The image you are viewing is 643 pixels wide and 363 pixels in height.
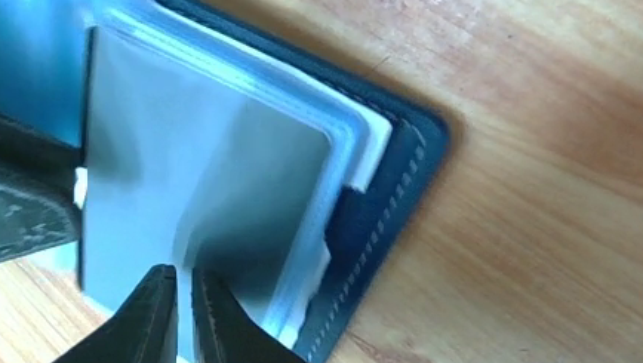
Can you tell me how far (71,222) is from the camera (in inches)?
5.27

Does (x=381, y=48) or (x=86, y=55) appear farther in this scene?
(x=86, y=55)

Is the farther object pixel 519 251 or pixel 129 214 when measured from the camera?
pixel 129 214

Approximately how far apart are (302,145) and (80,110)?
2.31 inches

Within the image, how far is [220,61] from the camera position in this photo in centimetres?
12.4

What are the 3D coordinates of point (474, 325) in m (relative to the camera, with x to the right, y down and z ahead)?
(0.028, 0.027, 0.126)

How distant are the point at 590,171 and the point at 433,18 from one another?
3.4cm

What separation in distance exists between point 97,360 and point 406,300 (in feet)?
0.22

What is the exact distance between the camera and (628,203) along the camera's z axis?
0.10 metres

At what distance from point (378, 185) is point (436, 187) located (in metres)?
0.01

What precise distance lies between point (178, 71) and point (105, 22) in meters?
0.02

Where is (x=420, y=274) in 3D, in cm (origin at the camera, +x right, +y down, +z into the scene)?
(1.8, 1.8, 12.8)

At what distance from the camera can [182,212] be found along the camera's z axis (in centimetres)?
14.2

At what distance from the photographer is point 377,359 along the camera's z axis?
142mm

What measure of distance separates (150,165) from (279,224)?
0.111ft

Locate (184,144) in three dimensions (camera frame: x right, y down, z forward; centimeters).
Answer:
(-3.0, -0.8, 13.5)

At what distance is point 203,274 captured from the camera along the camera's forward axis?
0.445ft

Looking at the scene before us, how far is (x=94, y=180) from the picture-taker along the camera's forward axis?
0.15 metres

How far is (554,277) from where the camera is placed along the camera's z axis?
4.52 inches

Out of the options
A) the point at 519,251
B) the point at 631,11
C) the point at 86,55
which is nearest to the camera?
the point at 631,11

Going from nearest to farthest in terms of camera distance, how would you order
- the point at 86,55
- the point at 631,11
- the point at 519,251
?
the point at 631,11
the point at 519,251
the point at 86,55

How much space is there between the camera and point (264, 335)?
0.10 metres
